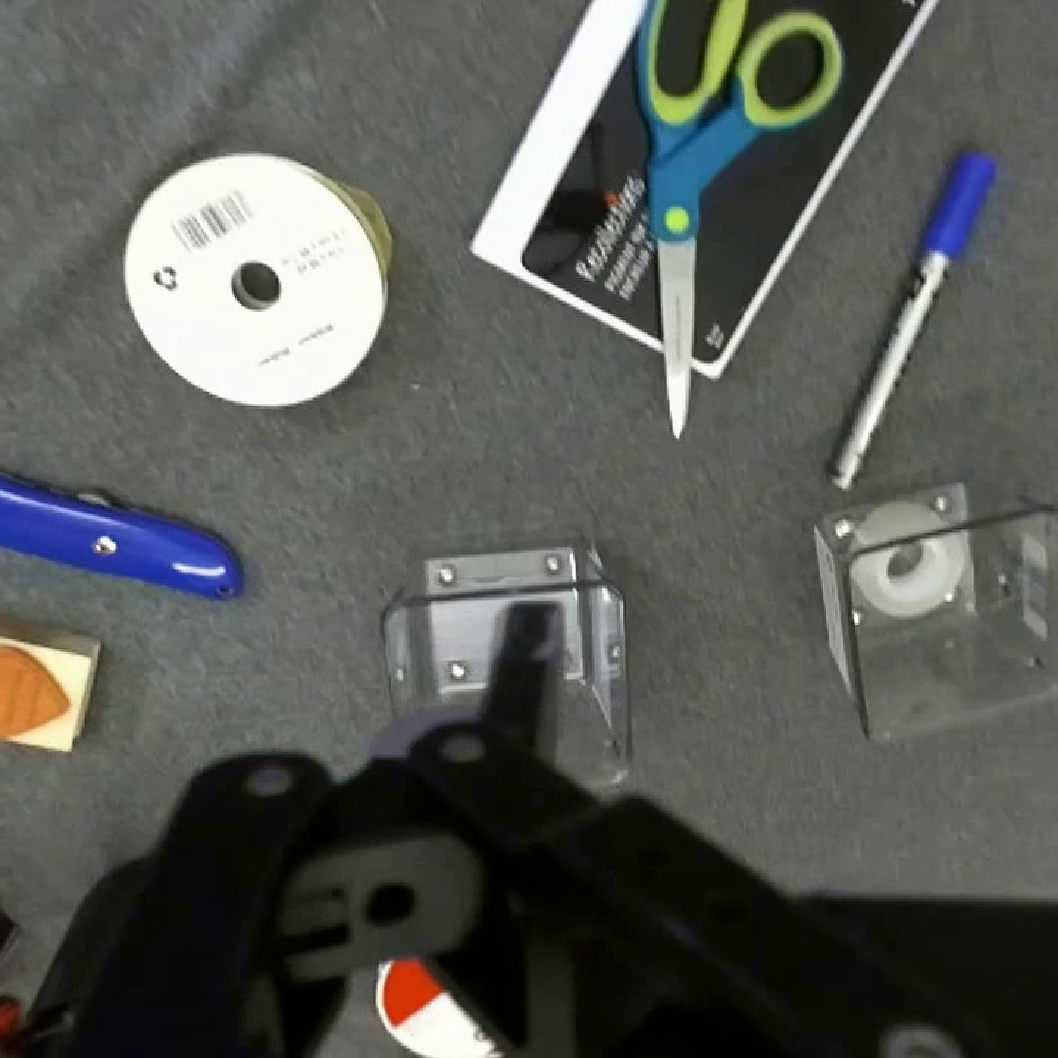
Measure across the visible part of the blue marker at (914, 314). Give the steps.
Actual size ~ 16.0 cm
Edges: (841, 488), (981, 156)
Size in the image = sqrt((981 - 841)**2 + (488 - 156)**2) = 360 px
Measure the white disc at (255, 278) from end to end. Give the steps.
Actual size ~ 10.0 cm
Edges: (169, 365), (339, 195)
Size in the image = sqrt((339 - 169)**2 + (365 - 195)**2) = 240 px
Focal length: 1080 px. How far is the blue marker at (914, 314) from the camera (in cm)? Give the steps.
Depth = focal length * actual size / size in the image = 1080 * 16.0 / 360 = 48.0 cm
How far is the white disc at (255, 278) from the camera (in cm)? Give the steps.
Depth = focal length * actual size / size in the image = 1080 * 10.0 / 240 = 45.0 cm
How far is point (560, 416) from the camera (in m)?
0.497
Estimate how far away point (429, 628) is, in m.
0.517
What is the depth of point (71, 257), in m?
0.438
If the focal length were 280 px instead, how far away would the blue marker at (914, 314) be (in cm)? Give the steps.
Depth = focal length * actual size / size in the image = 280 * 16.0 / 360 = 12.4 cm
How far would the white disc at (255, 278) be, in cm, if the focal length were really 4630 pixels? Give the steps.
Depth = focal length * actual size / size in the image = 4630 * 10.0 / 240 = 192.9 cm
